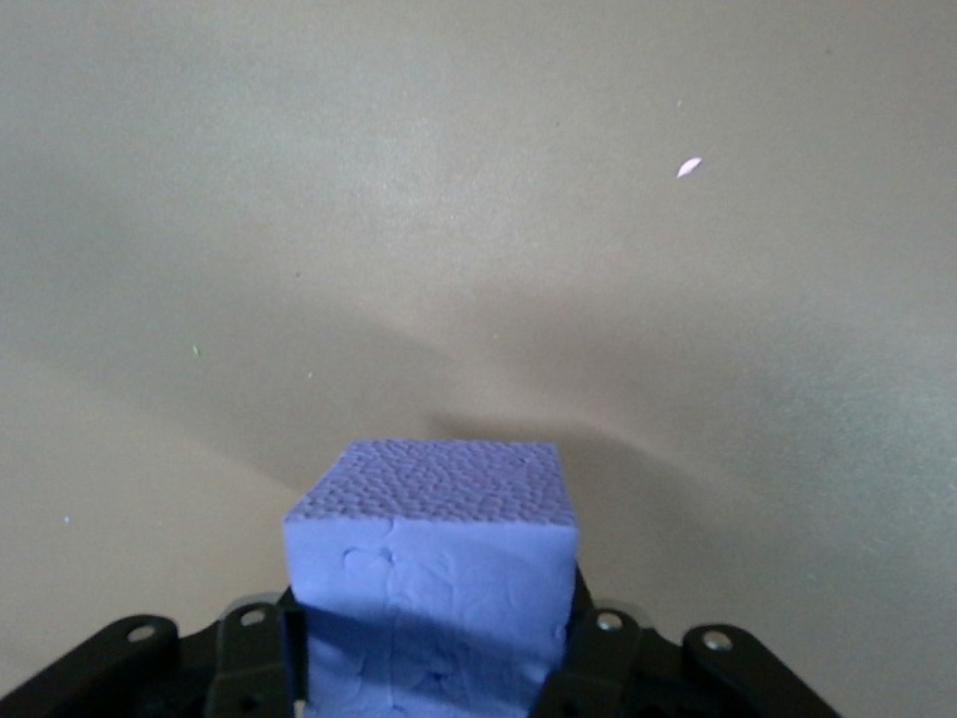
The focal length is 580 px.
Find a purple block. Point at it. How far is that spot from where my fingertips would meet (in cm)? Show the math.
Where the fingertips would meet: at (446, 584), depth ≈ 16.4 cm
Purple block: at (429, 549), depth ≈ 11.3 cm
Forward = object depth − fingertip depth = 11.3 − 16.4 = -5.1 cm
Right of the fingertips ≈ 0.0 cm
Down from the fingertips ≈ -2.6 cm
Distance = √(forward² + right² + down²) = √((-5.1)² + 0.0² + (-2.6)²) = 5.7 cm
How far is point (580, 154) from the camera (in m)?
0.211
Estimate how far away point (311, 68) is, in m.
0.218
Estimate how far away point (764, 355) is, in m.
0.215
